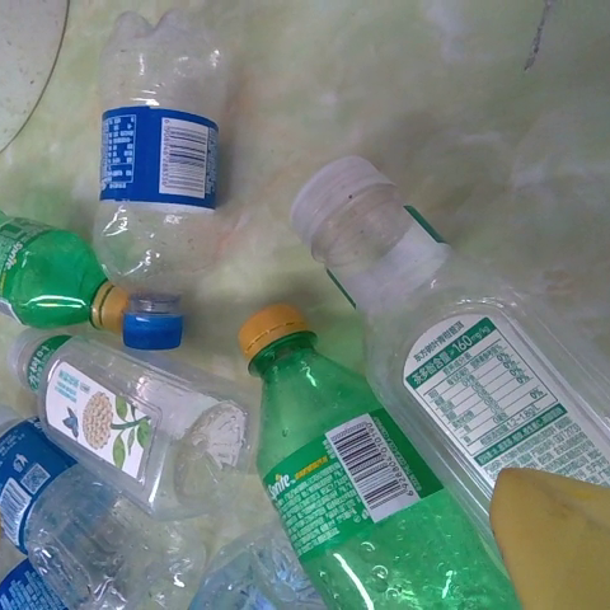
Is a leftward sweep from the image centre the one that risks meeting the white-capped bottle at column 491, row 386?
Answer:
no
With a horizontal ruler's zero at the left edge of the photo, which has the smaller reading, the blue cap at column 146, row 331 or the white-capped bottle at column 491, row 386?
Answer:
the blue cap
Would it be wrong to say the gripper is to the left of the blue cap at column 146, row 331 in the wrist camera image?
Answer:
yes
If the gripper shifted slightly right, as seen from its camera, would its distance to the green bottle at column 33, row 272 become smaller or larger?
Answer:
larger
